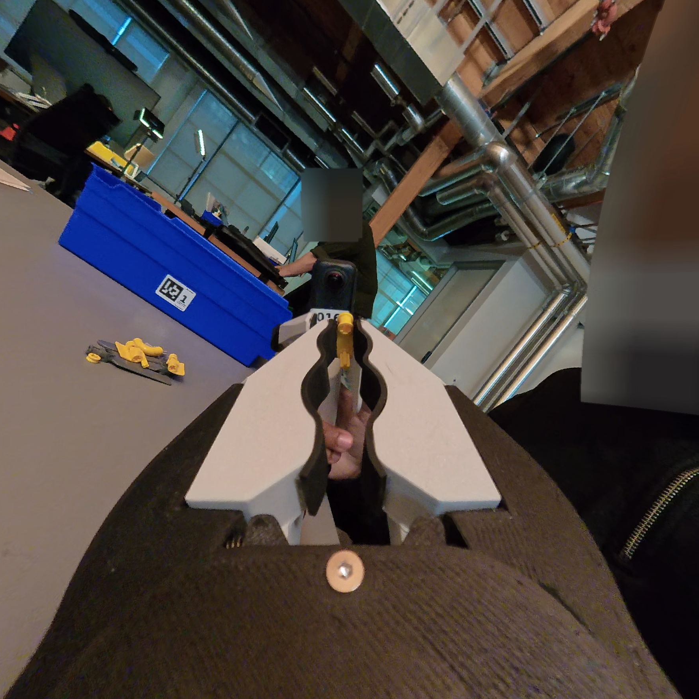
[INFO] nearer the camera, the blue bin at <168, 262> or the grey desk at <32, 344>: The grey desk
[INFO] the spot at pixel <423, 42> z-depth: 2.21 m
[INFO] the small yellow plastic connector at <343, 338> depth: 0.14 m
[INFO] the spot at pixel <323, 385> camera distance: 0.10 m
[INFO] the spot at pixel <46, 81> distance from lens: 2.56 m
